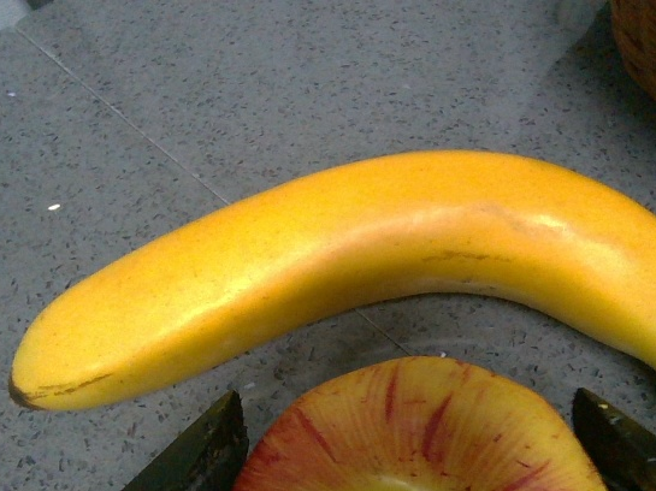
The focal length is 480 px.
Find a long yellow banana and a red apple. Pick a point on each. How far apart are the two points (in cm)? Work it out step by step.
Long yellow banana: pixel (519, 229), depth ≈ 12.0 cm
Red apple: pixel (425, 466), depth ≈ 7.3 cm
Gap across the image ≈ 5.2 cm
Depth gap = 12.0 - 7.3 = 4.7 cm
Straight-line distance = √(gap across the image² + depth gap²) = √(5.2² + 4.7²) = 7.0 cm
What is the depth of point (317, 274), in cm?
12.3
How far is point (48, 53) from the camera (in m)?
0.230
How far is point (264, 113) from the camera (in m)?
0.198
